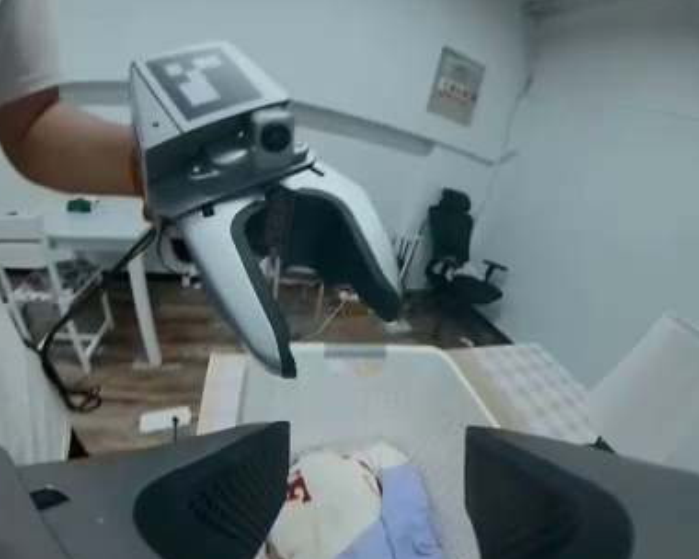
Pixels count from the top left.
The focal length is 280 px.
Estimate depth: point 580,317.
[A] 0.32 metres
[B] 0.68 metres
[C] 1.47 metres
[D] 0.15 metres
[C]
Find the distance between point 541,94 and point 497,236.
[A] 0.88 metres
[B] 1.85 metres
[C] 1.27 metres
[C]
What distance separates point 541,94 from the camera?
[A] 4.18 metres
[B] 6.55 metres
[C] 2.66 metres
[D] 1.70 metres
[D]
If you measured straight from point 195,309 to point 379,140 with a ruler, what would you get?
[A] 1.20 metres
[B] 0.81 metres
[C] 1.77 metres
[C]
